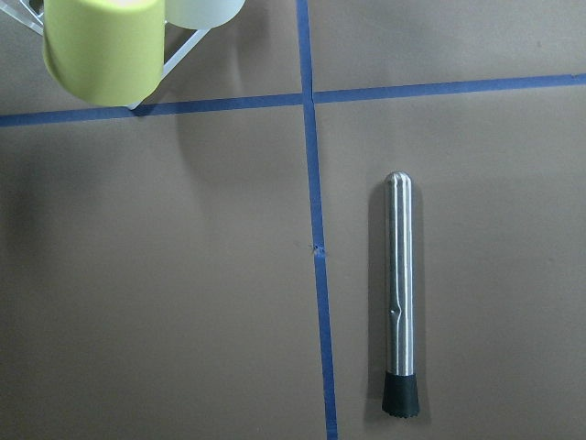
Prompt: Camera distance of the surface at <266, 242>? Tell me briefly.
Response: Looks like 377 millimetres.

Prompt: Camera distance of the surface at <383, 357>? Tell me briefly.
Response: Looks like 385 millimetres.

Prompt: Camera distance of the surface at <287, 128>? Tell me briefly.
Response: Looks like 372 millimetres.

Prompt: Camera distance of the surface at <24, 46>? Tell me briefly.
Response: Looks like 365 millimetres.

